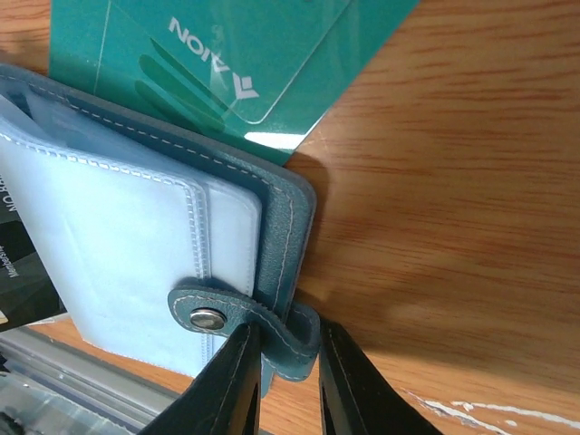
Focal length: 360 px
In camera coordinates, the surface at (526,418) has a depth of 8.4 centimetres.
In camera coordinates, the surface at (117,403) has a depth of 25.8 centimetres.
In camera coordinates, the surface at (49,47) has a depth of 7.5 centimetres.
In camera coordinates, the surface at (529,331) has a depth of 6.8 centimetres.
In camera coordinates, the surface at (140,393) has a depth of 22.9 centimetres.
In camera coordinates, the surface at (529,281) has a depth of 6.2 centimetres.
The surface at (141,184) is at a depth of 7.3 centimetres.
